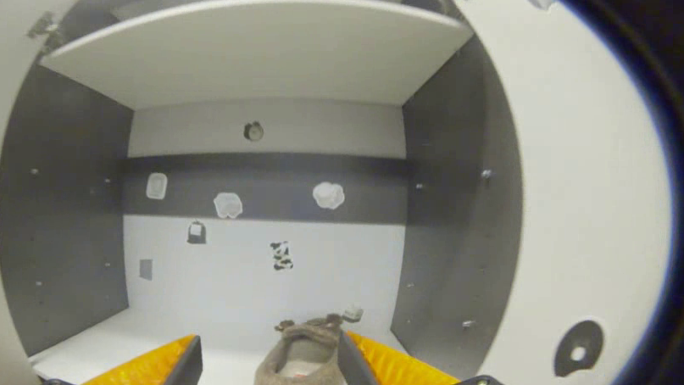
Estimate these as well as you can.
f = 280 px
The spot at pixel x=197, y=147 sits 414 mm from the camera.
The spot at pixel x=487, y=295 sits 202 mm from the camera.
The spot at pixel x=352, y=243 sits 434 mm from the camera.
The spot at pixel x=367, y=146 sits 452 mm from the camera.
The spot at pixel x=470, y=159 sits 259 mm from the camera.
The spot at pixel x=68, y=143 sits 226 mm from the camera.
